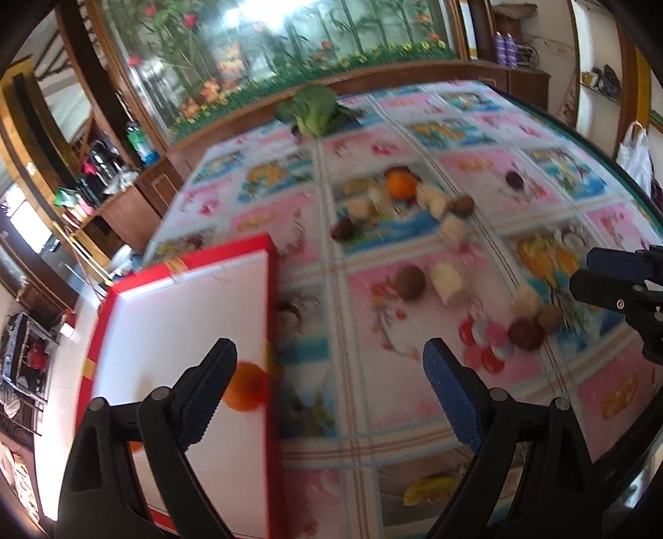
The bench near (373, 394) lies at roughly 5.8 inches from the camera.
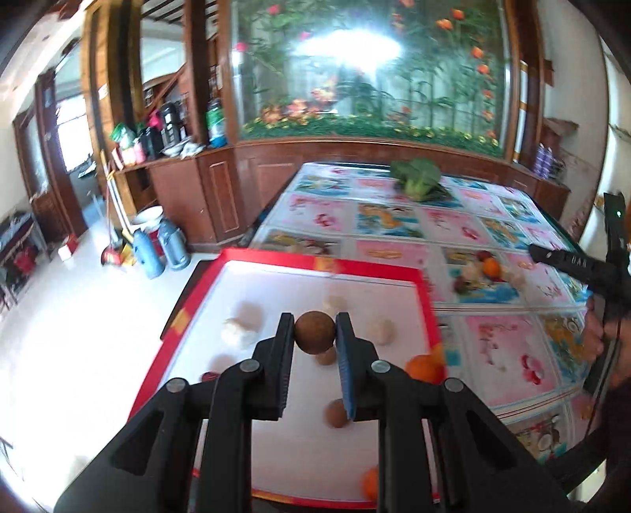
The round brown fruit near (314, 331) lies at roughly 4.2 inches from the camera.
